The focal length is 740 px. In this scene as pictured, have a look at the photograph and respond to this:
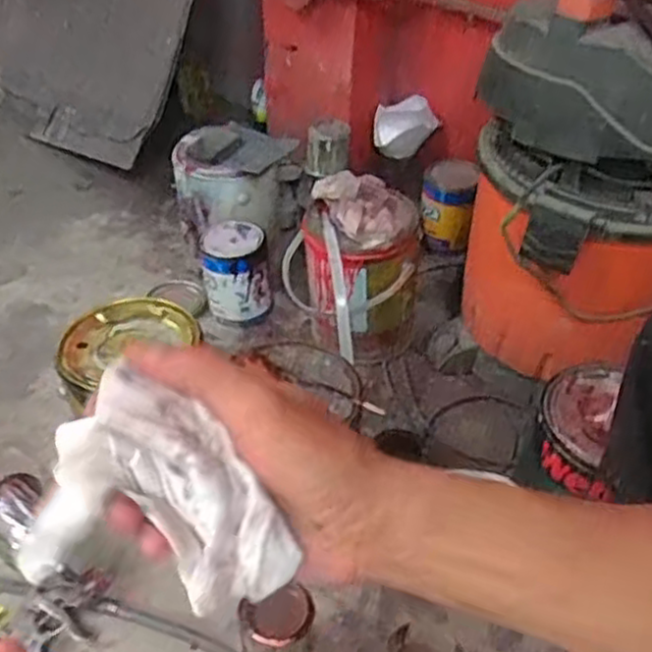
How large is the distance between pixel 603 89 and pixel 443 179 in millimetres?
506

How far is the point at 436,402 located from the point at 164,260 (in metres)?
0.573

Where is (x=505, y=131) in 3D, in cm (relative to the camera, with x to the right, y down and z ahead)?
(21.0, -22.7, 87.4)

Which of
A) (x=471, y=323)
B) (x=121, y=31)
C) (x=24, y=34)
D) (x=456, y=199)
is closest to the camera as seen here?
(x=471, y=323)

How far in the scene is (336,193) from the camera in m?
1.025

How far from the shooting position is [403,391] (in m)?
1.087

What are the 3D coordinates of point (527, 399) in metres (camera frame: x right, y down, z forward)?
(0.287, 0.104, 1.049)

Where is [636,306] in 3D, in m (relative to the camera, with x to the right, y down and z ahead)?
(0.384, -0.023, 0.914)

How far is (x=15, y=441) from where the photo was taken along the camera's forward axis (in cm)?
101.8

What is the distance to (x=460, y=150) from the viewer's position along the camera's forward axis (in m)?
1.441

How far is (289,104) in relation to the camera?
1.508 m

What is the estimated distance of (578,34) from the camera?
806 millimetres

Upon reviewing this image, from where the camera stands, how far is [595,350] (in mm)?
971

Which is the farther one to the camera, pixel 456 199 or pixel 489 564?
pixel 456 199

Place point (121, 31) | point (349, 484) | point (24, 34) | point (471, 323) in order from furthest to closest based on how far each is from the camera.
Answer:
point (24, 34), point (121, 31), point (471, 323), point (349, 484)

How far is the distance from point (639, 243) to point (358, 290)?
1.195 feet

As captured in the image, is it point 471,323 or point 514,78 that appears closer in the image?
point 514,78

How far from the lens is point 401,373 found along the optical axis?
110.2cm

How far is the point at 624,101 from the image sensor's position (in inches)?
31.52

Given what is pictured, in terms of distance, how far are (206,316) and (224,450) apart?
941 mm

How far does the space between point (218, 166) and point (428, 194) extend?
14.68 inches

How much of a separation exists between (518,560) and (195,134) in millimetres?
1048
